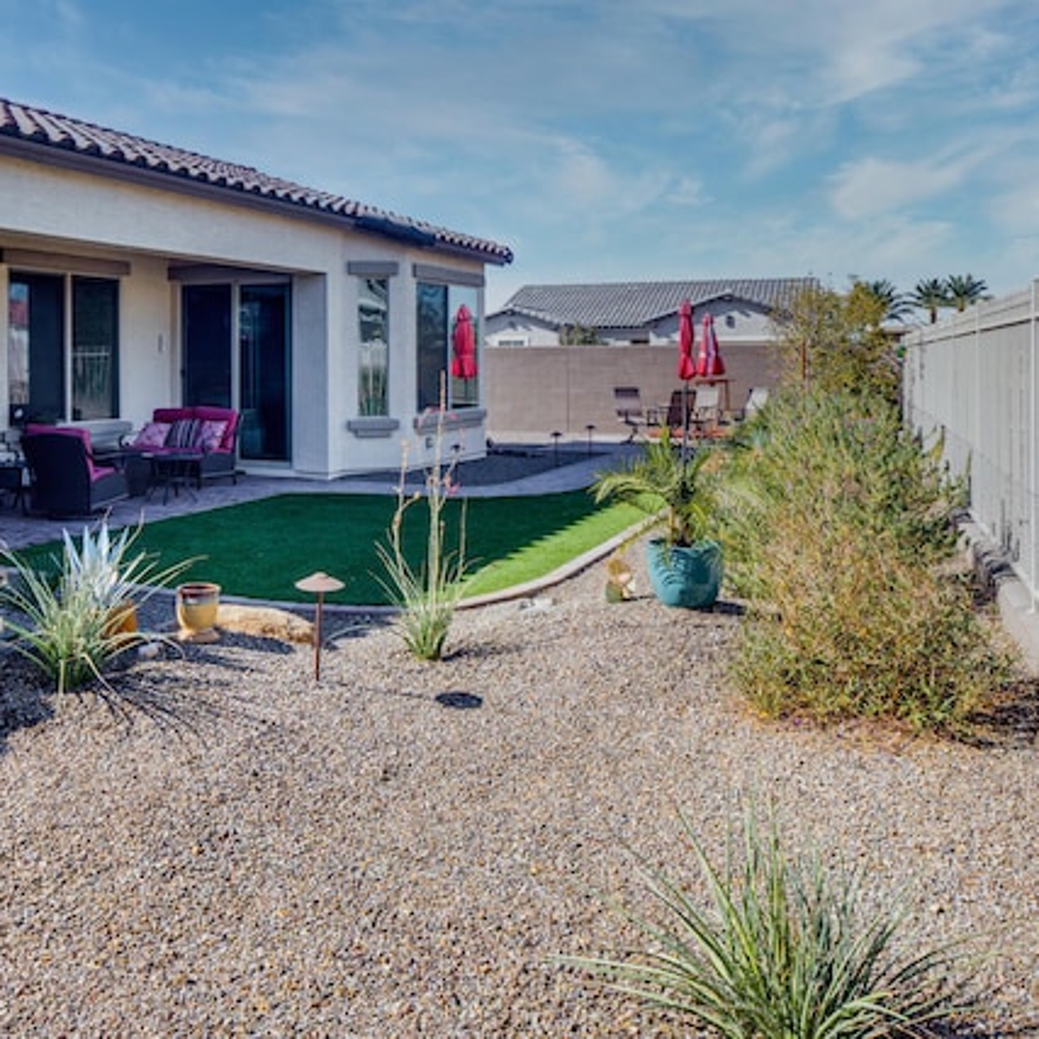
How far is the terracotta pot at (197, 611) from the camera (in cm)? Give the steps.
Edges: (197, 582), (197, 641)
Actual size ≈ 37.6 cm
Size in the image = 641 - 582 = 59 px
Focal length ≈ 1110 px
Distance from the camera = focal length × actual size / size in the image = 1110 × 37.6 / 59 = 707.4 cm
